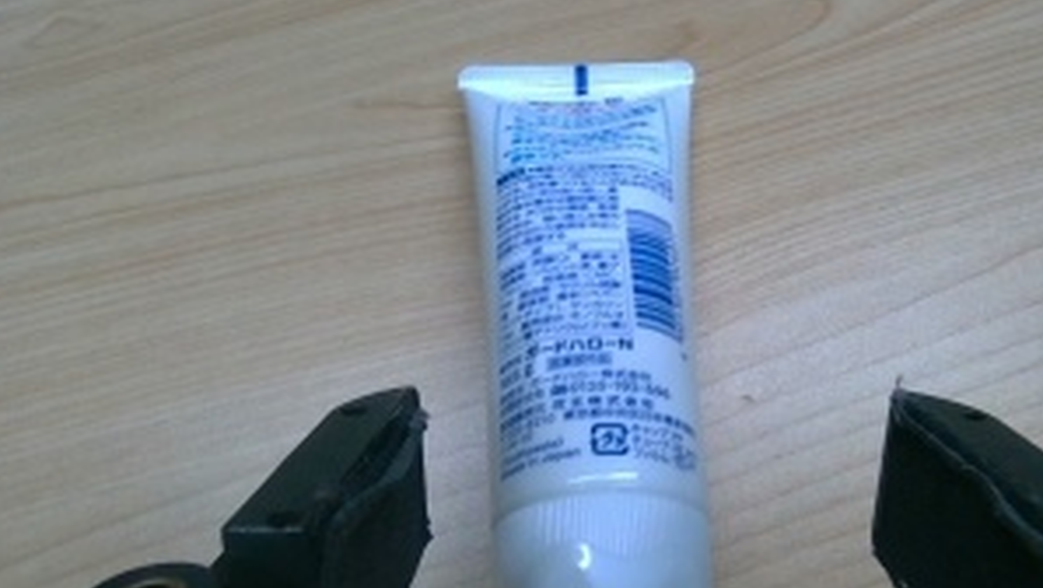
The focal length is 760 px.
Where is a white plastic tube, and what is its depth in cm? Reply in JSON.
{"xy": [579, 127], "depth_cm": 18.3}
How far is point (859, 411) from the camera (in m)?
0.170
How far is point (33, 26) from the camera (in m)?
0.223
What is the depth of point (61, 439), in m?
0.170
